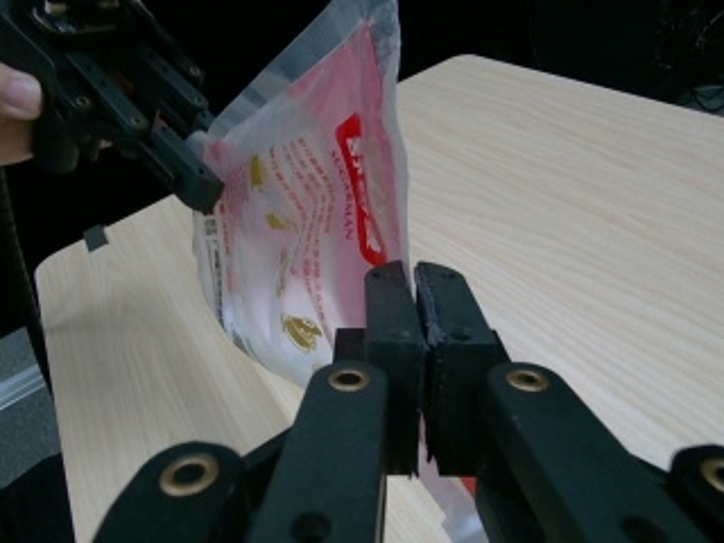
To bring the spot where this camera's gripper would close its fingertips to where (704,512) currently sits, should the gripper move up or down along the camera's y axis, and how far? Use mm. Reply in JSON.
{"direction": "down", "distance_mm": 19}

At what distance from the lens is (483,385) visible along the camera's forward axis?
74 millimetres

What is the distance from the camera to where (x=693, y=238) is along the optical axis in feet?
1.120

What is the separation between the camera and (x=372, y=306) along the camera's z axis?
0.088 meters

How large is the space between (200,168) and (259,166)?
4.7cm

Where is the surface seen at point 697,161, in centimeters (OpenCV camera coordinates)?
(27.8, -9.1, 40.0)

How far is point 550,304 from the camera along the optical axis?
32.8 cm

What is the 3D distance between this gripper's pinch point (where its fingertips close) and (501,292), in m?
0.249

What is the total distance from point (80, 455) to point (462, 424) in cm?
33.1

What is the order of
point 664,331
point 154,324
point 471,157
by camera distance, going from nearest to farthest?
point 664,331, point 154,324, point 471,157

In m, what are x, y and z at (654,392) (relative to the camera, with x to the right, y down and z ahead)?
(0.162, 0.067, 0.268)

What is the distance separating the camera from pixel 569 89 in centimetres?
53.8

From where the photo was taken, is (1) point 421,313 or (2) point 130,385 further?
(2) point 130,385

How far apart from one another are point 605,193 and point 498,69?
0.288m

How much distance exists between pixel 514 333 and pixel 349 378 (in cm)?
26.6

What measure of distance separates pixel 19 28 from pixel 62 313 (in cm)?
29.7

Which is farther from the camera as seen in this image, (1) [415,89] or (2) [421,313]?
(1) [415,89]

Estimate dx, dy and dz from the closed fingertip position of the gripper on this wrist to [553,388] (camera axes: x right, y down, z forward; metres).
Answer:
(0.016, 0.010, -0.044)

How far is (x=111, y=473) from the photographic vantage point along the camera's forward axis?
1.010ft

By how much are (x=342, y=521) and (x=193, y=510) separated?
0.016 meters

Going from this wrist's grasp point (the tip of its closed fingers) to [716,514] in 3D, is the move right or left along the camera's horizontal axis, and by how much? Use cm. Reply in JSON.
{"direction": "right", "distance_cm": 2.6}

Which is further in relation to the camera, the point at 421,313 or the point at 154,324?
the point at 154,324

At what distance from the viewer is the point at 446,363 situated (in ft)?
0.253

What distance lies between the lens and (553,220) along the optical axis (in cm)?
38.8

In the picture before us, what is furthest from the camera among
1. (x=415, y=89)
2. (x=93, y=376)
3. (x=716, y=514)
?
(x=415, y=89)

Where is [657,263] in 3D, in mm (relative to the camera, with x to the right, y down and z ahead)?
(203, -5, 333)

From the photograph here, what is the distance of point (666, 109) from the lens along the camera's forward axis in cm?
46.6
